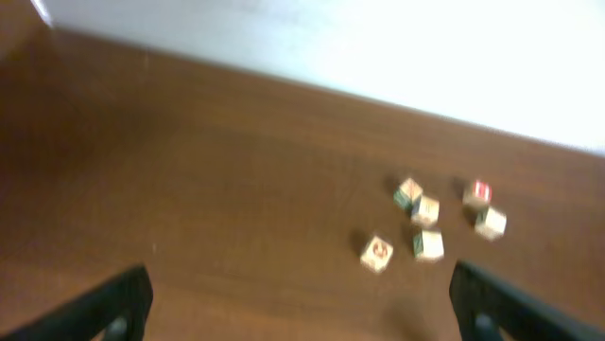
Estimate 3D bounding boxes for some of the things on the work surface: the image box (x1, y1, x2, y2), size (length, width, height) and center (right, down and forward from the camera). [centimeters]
- small wooden cube: [360, 236, 393, 273], [3.7, 3.1, 3.1], [10.2, 11.7, 42.6] cm
- small wooden cube: [413, 230, 444, 261], [3.5, 3.4, 3.1], [18.3, 11.0, 44.6] cm
- small wooden cube: [475, 206, 507, 241], [4.1, 3.1, 3.2], [30.1, 8.6, 48.4] cm
- small wooden cube: [394, 178, 423, 210], [3.3, 3.1, 3.1], [16.7, 3.9, 48.9] cm
- small wooden cube: [463, 180, 492, 209], [3.3, 3.1, 3.2], [29.0, 4.2, 51.0] cm

